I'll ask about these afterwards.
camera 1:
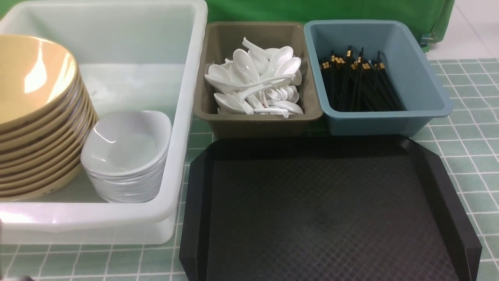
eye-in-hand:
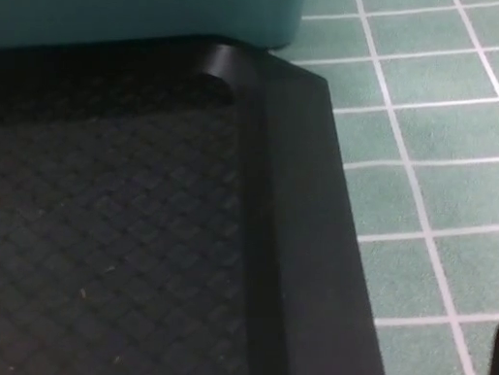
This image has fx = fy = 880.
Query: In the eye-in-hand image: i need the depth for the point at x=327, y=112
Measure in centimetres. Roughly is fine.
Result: 35 centimetres
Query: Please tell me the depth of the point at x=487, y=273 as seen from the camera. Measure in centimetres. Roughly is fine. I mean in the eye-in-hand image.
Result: 32 centimetres
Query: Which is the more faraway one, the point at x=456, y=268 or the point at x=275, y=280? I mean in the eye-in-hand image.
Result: the point at x=456, y=268
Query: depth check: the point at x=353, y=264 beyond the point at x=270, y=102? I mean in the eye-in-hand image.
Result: no
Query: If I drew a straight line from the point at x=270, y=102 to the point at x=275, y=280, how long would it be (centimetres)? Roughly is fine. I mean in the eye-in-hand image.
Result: 10 centimetres
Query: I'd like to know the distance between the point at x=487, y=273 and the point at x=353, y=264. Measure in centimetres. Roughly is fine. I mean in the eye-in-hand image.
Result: 7 centimetres
